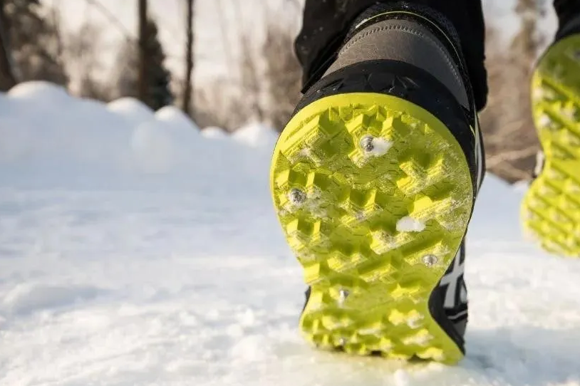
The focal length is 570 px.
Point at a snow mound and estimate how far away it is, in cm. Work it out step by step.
Pixel: (41, 92)
Edges: (9, 89), (74, 100)
Apparent size = √((74 - 9)² + (100 - 89)²) = 66 px
Actual size ≈ 51.1 cm
Depth = focal length · actual size / apparent size = 570 · 51.1 / 66 = 441.3 cm
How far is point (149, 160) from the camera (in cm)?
448.5
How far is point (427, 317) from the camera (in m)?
1.408
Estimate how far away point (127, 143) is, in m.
4.442
